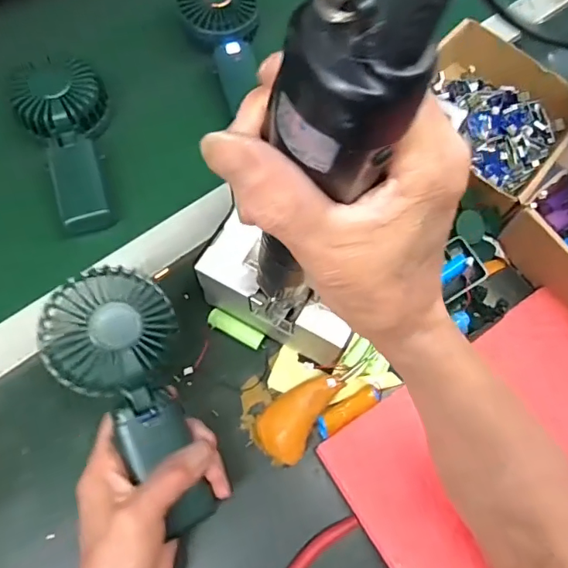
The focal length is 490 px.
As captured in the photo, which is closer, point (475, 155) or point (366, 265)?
point (366, 265)

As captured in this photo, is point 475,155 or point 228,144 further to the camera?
point 475,155

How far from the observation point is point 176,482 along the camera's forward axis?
1.033ft

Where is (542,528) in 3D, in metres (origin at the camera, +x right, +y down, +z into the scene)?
(0.152, 0.142, 0.277)

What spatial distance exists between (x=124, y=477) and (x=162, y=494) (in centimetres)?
3.4

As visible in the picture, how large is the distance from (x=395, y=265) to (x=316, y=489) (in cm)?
34.0

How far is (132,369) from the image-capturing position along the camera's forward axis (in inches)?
12.96

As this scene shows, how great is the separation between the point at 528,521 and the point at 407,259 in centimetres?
20.5

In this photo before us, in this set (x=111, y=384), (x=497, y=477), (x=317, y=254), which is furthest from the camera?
(x=111, y=384)

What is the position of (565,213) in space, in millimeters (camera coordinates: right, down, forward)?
(255, -64, 423)

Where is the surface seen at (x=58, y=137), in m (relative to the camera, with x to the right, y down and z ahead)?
(-0.207, -0.137, 0.470)

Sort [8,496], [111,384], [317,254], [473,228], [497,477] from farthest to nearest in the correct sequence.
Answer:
[473,228]
[8,496]
[111,384]
[497,477]
[317,254]

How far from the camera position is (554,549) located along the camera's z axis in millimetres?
278

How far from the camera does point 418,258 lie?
181 mm

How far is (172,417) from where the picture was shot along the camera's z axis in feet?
1.15

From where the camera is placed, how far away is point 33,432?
0.40 m

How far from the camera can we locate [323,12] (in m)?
0.12

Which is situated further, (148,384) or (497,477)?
(148,384)

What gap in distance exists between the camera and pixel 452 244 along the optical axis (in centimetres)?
43.2

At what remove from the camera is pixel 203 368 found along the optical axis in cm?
41.1

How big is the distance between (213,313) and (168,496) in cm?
15.2

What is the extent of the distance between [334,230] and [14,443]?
0.35 metres

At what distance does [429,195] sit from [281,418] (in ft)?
0.84
